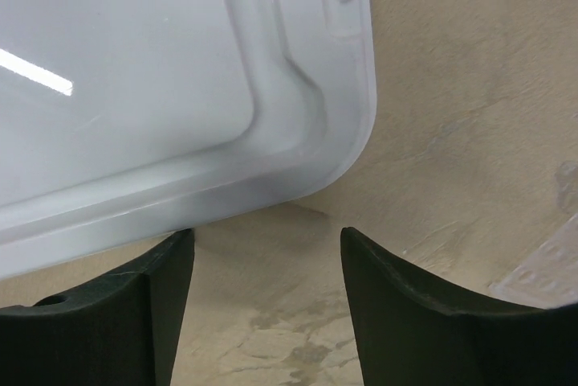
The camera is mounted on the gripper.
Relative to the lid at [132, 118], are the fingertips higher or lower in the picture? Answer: Lower.
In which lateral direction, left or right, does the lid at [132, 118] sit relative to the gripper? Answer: Left.
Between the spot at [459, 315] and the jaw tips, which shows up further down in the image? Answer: The spot at [459, 315].
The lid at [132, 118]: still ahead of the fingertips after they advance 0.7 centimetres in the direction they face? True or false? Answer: True.
